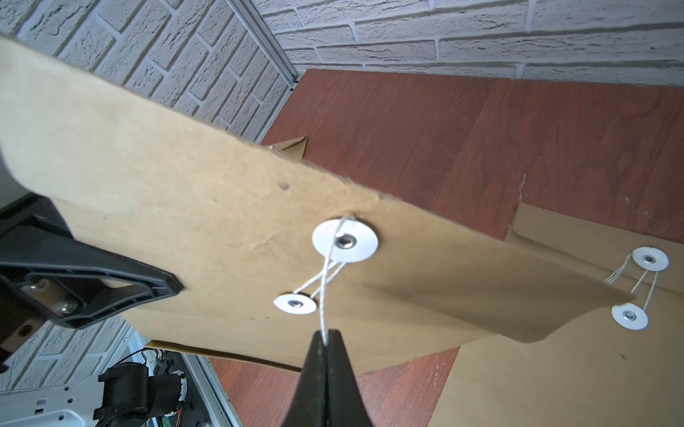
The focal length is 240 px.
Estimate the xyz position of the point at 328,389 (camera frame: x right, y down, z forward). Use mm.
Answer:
(0, 48, 69)

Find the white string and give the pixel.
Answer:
[321,310]

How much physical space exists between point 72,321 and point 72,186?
116mm

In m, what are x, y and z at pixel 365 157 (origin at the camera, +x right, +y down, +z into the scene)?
(0.072, -0.097, 0.483)

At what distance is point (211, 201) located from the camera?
3.15 inches

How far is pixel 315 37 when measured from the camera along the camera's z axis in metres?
0.591

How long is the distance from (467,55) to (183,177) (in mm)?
499

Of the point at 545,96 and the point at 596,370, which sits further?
the point at 545,96

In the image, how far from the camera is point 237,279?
0.126 m

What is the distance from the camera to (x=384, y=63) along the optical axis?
0.533 m

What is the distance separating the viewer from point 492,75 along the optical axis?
16.22 inches

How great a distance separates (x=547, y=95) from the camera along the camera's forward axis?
35.9 centimetres

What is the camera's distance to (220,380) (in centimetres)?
45.6

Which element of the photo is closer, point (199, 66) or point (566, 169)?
point (566, 169)

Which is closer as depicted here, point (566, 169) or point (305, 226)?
point (305, 226)

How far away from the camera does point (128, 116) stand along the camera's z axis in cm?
6.1

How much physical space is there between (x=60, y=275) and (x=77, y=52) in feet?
1.840

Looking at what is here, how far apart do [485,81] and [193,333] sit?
21.41 inches
